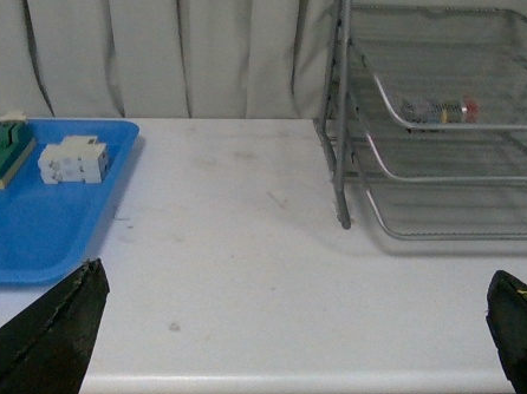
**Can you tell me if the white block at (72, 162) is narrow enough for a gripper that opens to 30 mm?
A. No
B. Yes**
A

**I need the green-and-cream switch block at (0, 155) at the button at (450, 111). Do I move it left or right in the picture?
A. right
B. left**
A

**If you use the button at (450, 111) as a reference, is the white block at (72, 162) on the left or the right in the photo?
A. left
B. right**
A

